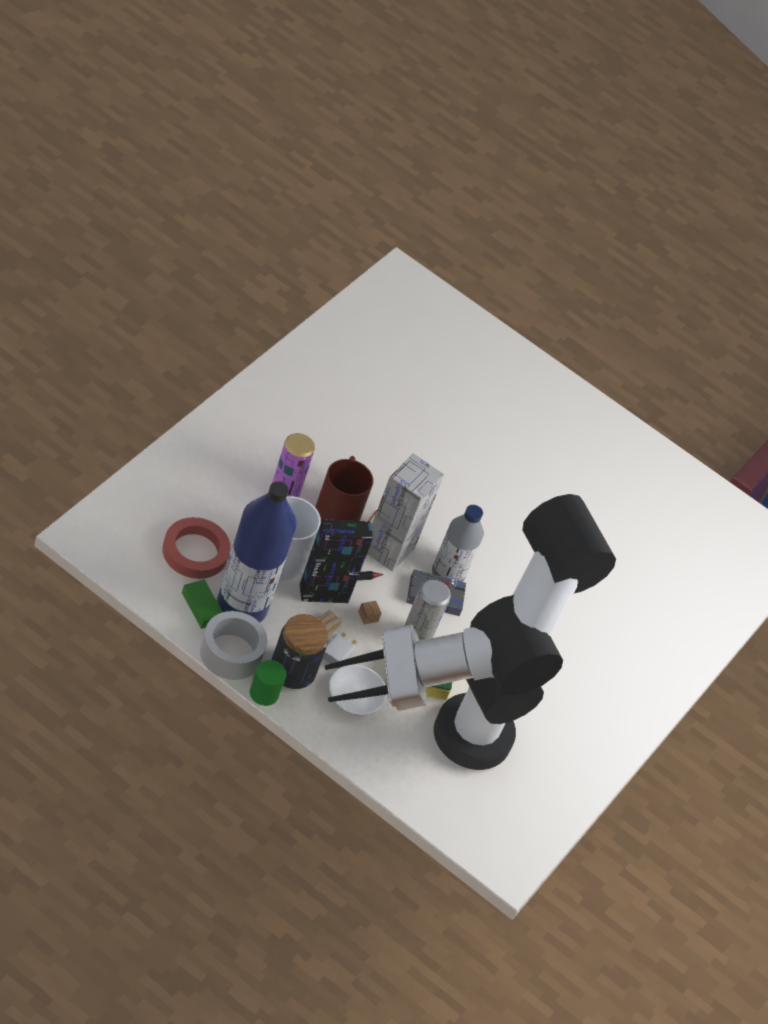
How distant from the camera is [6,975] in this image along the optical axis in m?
4.104

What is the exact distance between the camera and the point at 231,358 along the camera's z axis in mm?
5177

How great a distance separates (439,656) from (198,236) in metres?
2.330

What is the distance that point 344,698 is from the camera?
334.1 cm

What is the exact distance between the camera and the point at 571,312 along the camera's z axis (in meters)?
5.537

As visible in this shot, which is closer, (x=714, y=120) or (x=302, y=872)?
(x=302, y=872)

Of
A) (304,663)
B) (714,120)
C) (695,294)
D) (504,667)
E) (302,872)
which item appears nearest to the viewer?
(504,667)

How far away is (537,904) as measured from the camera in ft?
14.636

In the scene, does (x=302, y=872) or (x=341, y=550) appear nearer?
(x=341, y=550)

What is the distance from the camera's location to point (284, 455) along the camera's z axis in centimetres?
384.6

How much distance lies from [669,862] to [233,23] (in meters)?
2.581

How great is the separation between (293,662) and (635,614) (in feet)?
2.215

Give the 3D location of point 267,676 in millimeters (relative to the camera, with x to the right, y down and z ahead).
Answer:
(-186, 263, 3618)

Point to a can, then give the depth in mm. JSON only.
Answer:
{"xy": [428, 608], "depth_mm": 3706}

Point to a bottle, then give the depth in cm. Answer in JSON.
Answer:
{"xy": [258, 554], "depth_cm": 359.5}

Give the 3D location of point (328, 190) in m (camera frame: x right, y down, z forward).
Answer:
(-0.138, -0.797, 5.605)

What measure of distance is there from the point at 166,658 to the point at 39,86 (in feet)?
5.631

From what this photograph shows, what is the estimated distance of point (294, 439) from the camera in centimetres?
384.5

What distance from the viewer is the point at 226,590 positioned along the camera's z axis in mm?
3702
